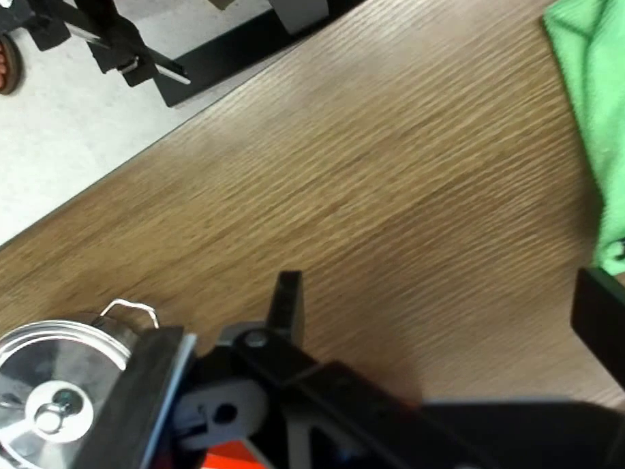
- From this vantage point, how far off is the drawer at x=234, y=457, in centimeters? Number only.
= 31.7
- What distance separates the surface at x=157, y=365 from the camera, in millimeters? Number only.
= 106
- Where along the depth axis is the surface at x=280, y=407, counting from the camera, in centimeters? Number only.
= 9.8
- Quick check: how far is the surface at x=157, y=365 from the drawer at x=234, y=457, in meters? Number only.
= 0.239
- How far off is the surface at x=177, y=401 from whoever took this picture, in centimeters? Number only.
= 9.7
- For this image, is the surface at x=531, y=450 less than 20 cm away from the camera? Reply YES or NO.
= YES
